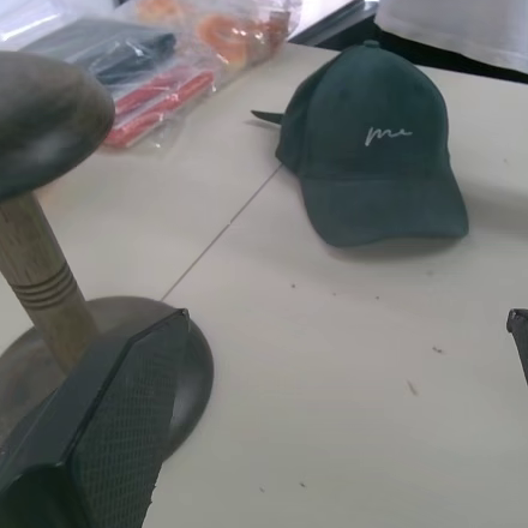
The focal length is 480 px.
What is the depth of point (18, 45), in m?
0.588
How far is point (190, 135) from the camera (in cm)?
56.1
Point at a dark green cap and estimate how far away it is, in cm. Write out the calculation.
Location: (364, 125)
Opposite edges: (303, 197), (446, 120)
Size in the image = √((446 - 303)² + (197 - 120)²) = 162 px
Real size ≈ 16.1 cm
Depth = focal length · real size / size in the image = 480 · 16.1 / 162 = 47.7 cm
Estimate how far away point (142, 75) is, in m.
0.542
